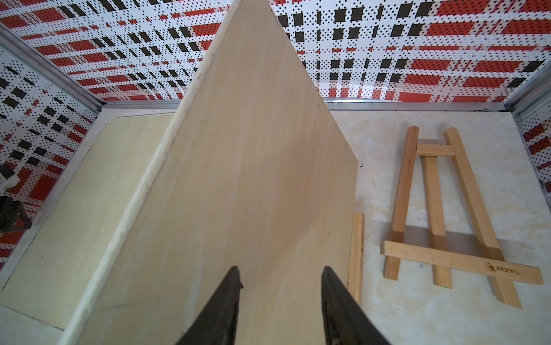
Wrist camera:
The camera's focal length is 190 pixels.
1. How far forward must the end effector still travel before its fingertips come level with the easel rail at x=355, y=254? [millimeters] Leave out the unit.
154
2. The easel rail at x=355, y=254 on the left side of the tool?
No
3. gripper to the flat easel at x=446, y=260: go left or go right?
right
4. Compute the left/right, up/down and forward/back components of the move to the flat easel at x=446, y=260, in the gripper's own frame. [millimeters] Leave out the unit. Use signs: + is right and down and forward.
(246, 149, 137)
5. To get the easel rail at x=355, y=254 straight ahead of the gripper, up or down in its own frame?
down
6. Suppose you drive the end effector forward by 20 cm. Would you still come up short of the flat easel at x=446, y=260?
No
